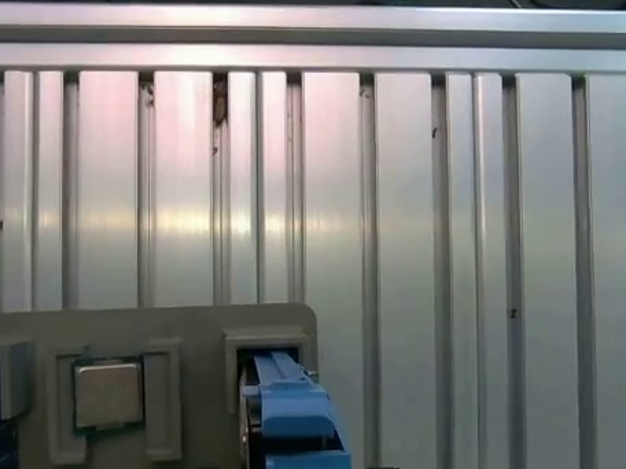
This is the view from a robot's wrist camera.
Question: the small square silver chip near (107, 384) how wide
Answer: 3.2 centimeters.

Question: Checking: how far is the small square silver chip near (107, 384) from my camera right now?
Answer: 26.8 centimeters.

